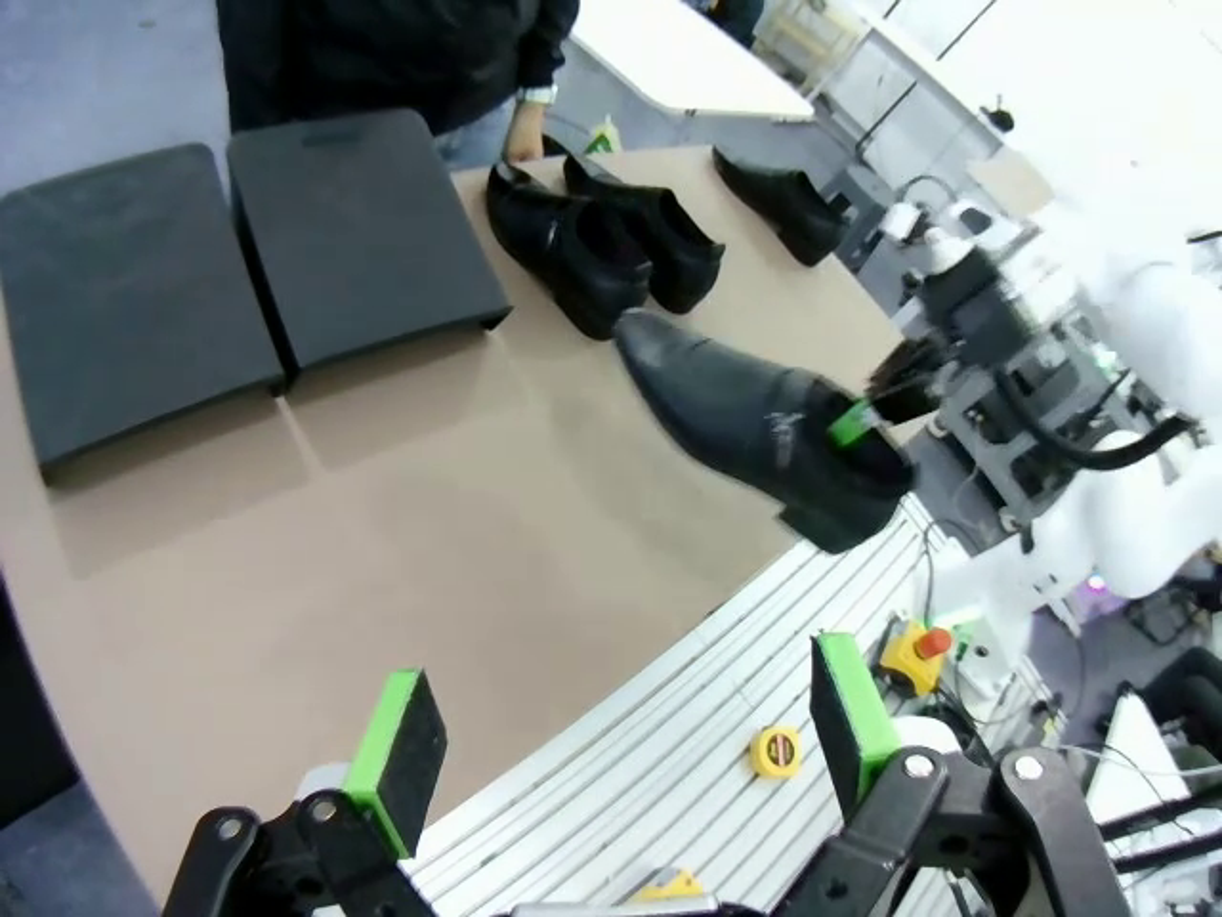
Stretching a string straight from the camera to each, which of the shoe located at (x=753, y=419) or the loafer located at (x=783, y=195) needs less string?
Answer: the shoe
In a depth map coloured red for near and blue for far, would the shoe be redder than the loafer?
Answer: yes
